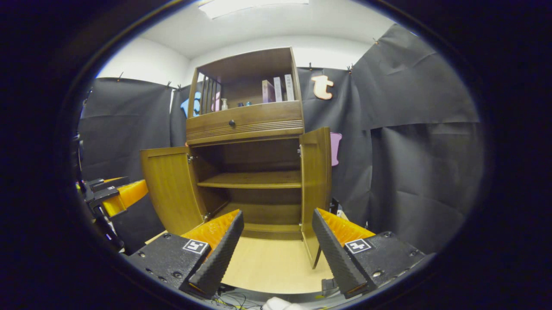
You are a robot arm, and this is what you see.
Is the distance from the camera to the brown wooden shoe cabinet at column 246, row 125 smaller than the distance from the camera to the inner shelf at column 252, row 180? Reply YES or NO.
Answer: YES
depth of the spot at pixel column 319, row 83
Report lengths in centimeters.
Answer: The camera is 102.0 cm from the spot at pixel column 319, row 83.
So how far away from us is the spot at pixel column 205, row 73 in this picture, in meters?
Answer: Looks like 0.688 m.
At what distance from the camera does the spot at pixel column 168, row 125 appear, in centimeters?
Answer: Roughly 99.9 cm from the viewpoint.
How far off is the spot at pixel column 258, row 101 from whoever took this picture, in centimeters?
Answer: Maybe 92.2 cm.
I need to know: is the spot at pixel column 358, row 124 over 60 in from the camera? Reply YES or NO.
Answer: NO
